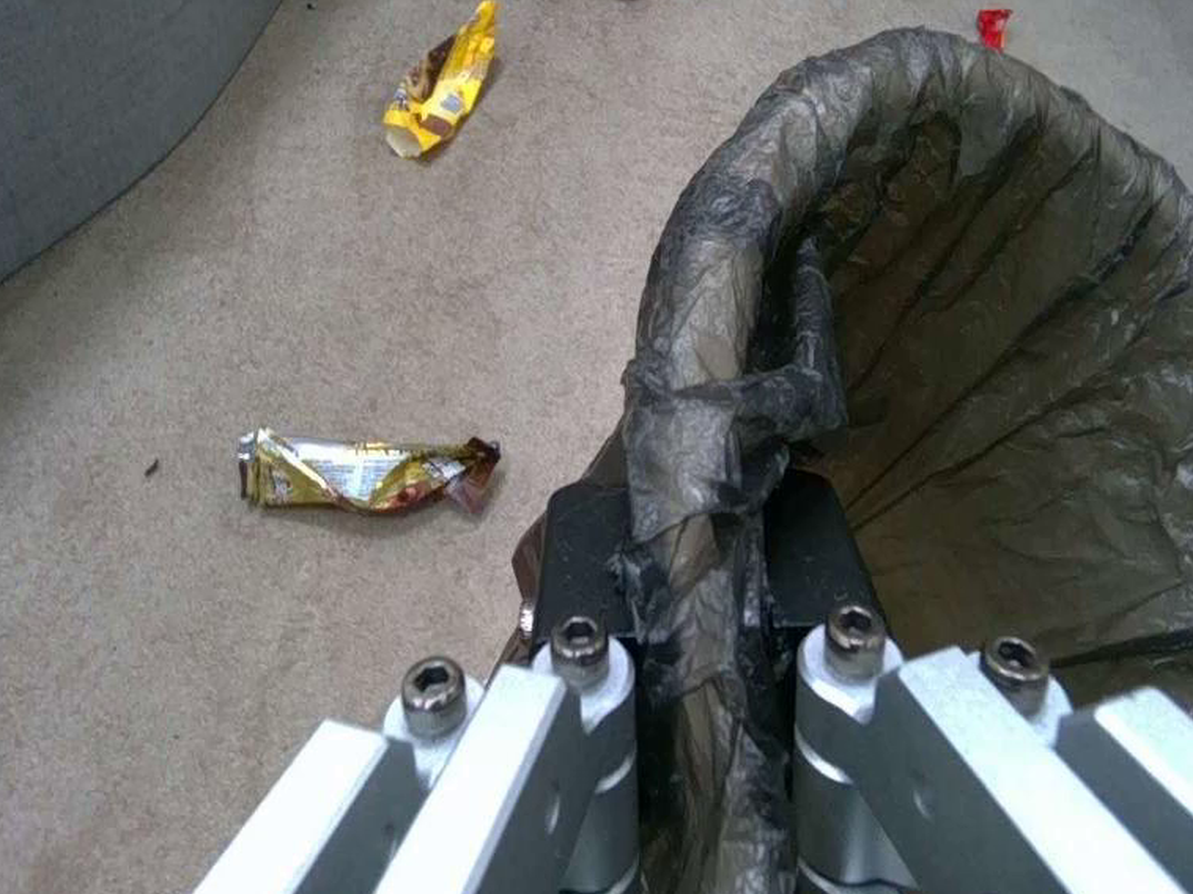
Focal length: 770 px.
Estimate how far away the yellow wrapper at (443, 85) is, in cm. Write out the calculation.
Physical size: about 18.1 cm
Endpoints: (395, 152), (498, 9)
Apparent size = sqrt((498 - 395)^2 + (152 - 9)^2) = 176 px
Distance from the camera = focal length * physical size / apparent size = 770 * 18.1 / 176 = 79.2 cm
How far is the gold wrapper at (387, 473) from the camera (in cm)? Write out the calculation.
Physical size: about 17.8 cm
Endpoints: (239, 467), (489, 478)
Apparent size = sqrt((489 - 239)^2 + (478 - 467)^2) = 250 px
Distance from the camera = focal length * physical size / apparent size = 770 * 17.8 / 250 = 54.8 cm
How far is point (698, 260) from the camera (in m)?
0.14
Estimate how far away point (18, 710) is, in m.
0.47
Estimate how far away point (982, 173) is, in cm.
18.2
